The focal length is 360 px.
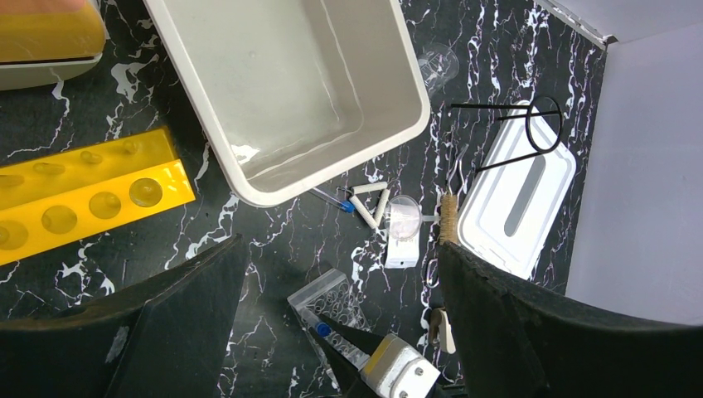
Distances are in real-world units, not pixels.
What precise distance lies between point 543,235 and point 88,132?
726mm

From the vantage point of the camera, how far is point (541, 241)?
68.0 centimetres

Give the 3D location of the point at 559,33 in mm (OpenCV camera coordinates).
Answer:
(415, -327, 686)

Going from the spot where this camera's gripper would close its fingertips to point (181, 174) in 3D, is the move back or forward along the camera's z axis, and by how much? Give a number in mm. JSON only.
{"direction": "forward", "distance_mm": 162}

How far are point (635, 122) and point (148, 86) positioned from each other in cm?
88.1

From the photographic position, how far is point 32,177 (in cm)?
32.0

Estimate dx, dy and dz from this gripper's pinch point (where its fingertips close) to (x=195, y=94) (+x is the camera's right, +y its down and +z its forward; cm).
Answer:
(-10.9, -9.7, 11.4)

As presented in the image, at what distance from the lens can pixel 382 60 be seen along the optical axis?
0.38m

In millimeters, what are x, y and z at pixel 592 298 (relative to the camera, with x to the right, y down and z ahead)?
(514, 198, 736)

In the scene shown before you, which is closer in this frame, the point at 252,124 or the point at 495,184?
the point at 252,124

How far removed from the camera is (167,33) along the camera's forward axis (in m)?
0.25

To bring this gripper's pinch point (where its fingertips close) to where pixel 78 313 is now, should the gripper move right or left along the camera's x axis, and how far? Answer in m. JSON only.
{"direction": "left", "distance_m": 0.053}

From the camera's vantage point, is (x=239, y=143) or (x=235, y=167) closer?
(x=235, y=167)

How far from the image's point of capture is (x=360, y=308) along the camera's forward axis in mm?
515

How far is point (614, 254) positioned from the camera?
2.347 ft

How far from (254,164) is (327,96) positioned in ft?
0.43

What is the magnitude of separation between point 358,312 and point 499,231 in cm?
29.1

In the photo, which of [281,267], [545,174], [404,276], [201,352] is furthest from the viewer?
[545,174]

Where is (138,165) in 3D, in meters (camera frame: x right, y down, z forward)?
(-0.207, -0.037, 0.355)

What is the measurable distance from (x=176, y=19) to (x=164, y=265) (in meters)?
0.27

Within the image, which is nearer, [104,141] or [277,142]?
[104,141]

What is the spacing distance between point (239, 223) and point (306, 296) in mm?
125

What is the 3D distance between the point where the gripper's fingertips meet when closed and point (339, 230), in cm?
34.2

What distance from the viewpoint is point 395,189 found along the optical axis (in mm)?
531

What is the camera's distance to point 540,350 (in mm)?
71

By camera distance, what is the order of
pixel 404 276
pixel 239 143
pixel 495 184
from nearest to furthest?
pixel 239 143 < pixel 404 276 < pixel 495 184

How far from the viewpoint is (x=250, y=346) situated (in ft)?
1.46
